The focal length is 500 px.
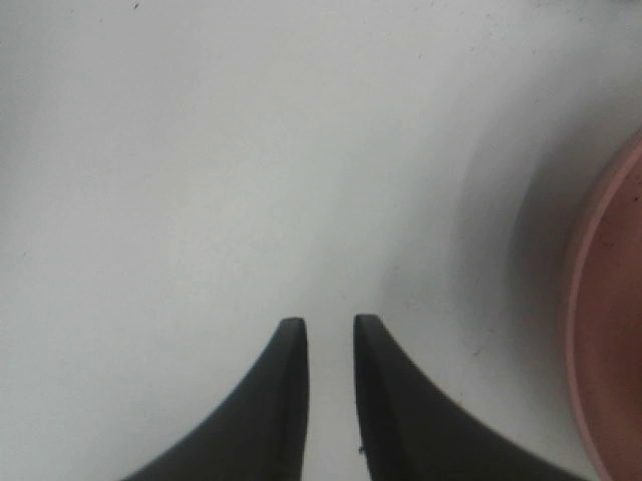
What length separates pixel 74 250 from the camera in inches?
8.72

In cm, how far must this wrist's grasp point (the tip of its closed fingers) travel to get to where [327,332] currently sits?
10.0

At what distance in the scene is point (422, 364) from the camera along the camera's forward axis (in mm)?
213

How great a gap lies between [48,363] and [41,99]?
11.6 cm

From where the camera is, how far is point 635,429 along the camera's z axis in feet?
0.658

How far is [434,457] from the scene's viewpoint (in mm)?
64

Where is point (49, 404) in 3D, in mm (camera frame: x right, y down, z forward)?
(-123, 82, 230)

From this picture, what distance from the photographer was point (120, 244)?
21.9 cm

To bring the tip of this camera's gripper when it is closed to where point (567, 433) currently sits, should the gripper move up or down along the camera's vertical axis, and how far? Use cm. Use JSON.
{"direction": "down", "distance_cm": 4.9}

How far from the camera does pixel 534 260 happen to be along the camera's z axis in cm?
20.5

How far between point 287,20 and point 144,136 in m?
0.077

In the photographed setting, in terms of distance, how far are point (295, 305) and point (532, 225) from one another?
0.103 meters

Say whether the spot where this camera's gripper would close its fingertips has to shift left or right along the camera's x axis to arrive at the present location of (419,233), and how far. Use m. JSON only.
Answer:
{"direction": "right", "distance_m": 0.036}

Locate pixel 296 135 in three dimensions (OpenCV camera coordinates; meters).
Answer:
(-0.011, -0.036, 0.209)

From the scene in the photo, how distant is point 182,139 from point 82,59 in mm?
53

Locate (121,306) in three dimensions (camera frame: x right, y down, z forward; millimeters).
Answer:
(-88, 37, 222)

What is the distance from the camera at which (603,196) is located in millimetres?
178

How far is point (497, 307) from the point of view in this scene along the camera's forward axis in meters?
0.208

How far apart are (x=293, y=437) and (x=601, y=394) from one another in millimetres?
168

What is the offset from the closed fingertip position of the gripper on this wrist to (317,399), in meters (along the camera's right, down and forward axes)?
(-0.007, 0.038, 0.103)

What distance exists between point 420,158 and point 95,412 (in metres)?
0.182

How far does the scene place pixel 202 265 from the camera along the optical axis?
0.713 ft
